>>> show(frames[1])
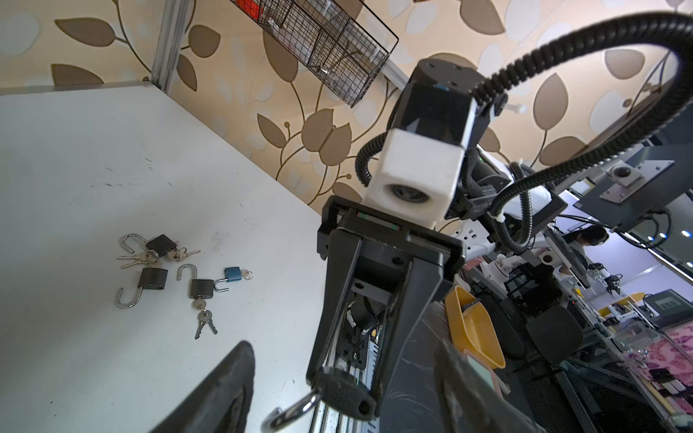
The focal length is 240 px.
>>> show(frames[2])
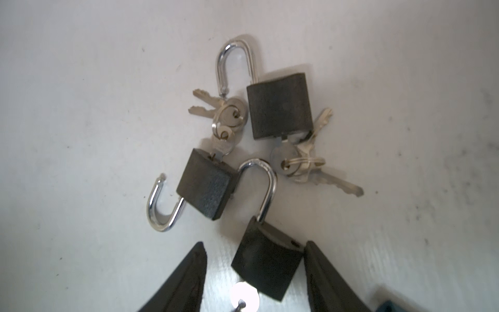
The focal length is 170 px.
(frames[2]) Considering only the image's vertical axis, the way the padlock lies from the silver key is down.
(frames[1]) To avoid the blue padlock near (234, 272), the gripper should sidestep right.
